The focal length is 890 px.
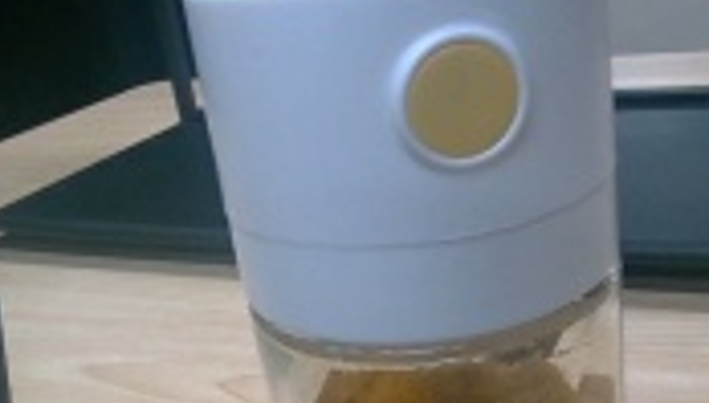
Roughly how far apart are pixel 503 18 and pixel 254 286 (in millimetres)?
57

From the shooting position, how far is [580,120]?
11.8 cm

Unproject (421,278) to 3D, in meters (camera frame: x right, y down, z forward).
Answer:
(0.009, 0.011, 0.118)

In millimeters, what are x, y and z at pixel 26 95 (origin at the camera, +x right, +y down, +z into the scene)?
(-557, -178, 1522)

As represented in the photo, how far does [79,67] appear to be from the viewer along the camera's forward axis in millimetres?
1656

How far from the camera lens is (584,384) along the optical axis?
0.133 m

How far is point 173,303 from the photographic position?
36.0cm

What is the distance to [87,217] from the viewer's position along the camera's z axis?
44.9cm

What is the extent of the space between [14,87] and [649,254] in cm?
138.4

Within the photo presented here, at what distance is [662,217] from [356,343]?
24.4 centimetres

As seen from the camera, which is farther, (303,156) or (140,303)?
(140,303)

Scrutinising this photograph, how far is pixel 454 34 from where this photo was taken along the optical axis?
107 millimetres

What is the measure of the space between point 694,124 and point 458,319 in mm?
361

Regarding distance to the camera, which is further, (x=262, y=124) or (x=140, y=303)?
(x=140, y=303)

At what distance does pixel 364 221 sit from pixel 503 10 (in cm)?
3.2

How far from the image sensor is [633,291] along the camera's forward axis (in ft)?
1.007

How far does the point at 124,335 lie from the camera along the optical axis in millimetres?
339

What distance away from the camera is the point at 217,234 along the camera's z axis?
15.21 inches

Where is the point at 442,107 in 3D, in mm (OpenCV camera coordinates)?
(11, -11, 109)

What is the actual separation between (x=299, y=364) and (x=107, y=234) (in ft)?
0.989
